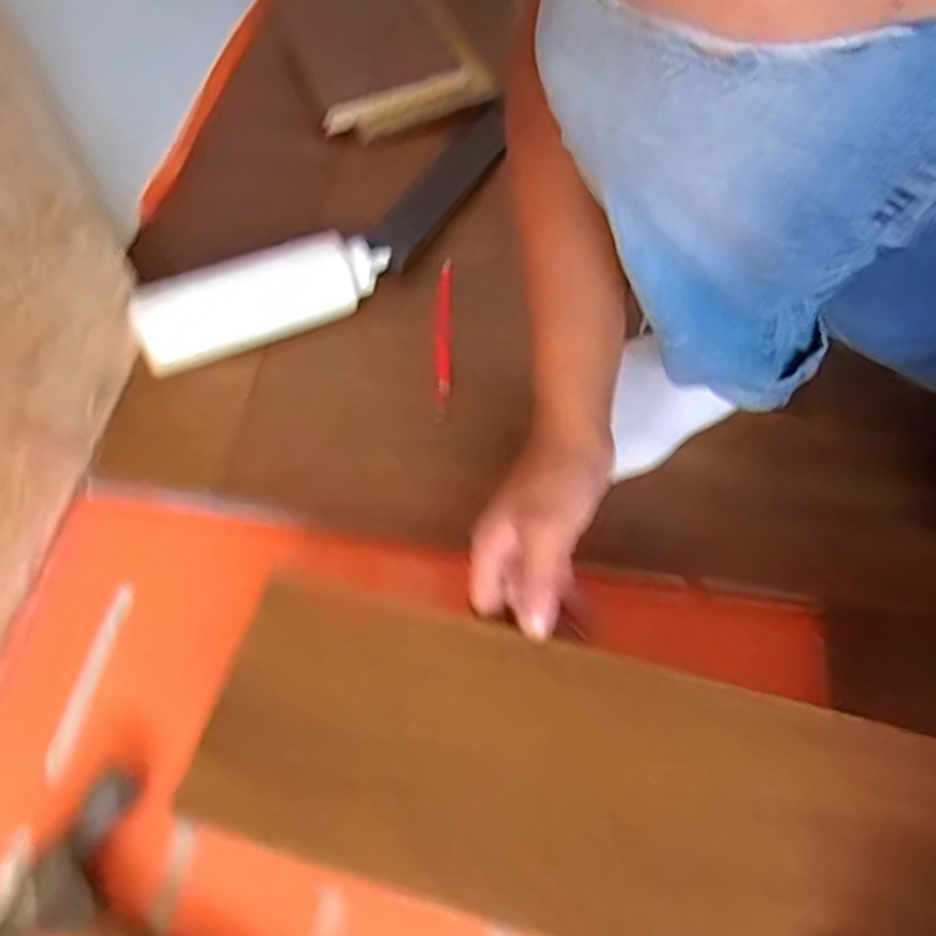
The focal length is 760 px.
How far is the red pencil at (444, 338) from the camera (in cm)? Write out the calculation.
Opposite edges: (443, 264), (442, 415)
Real size across the view ≈ 13.1 cm
Size in the image = √((443 − 442)² + (415 − 264)²) = 151 px
Depth = focal length × real size ÷ size in the image = 760 × 13.1 ÷ 151 = 65.9 cm
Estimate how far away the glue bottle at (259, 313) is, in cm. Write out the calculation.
Opposite edges: (134, 337), (391, 257)
Real size across the view ≈ 22.9 cm
Size in the image = √((391 − 134)² + (337 − 257)²) = 269 px
Depth = focal length × real size ÷ size in the image = 760 × 22.9 ÷ 269 = 64.7 cm
